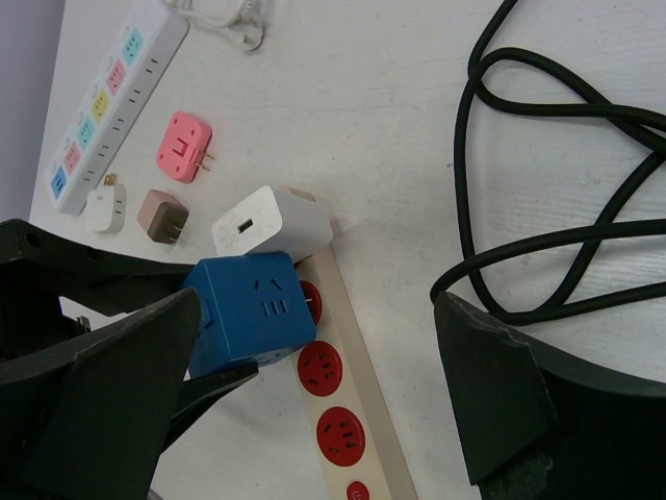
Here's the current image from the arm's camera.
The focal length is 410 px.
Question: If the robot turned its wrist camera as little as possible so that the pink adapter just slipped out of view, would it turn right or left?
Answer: right

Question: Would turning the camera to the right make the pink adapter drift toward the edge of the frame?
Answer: yes

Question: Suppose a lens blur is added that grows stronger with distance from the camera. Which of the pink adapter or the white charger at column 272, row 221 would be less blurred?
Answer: the white charger

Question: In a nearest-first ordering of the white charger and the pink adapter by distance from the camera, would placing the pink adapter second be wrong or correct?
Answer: correct

